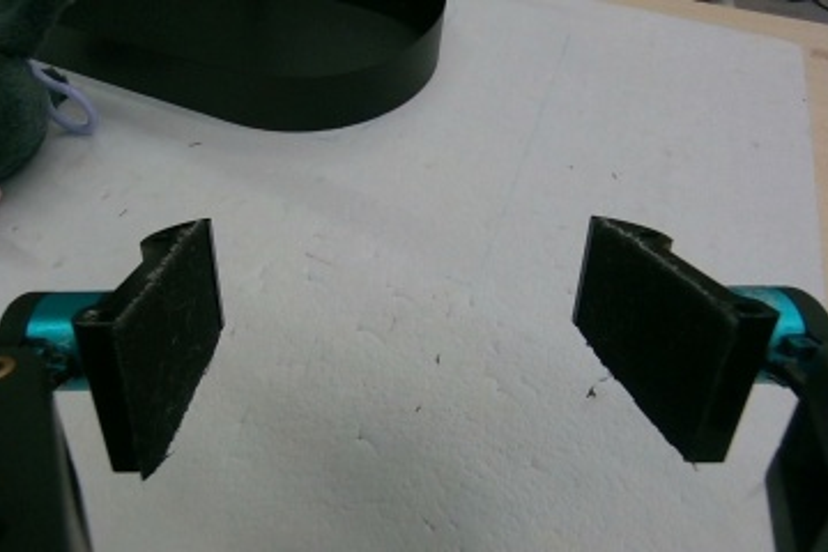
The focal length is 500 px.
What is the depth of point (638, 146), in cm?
23.8
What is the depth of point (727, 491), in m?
0.146
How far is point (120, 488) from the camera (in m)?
0.147
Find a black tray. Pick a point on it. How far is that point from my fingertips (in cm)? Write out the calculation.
Where the fingertips would meet: pixel (397, 304), depth ≈ 11.2 cm
Black tray: pixel (274, 63), depth ≈ 28.1 cm
Ahead = object depth - fingertip depth = 28.1 - 11.2 = 16.9 cm
Right of the fingertips ≈ -5.6 cm
Down from the fingertips ≈ -12.6 cm
Total distance = √(ahead² + right² + down²) = √(16.9² + (-5.6)² + (-12.6)²) = 21.8 cm
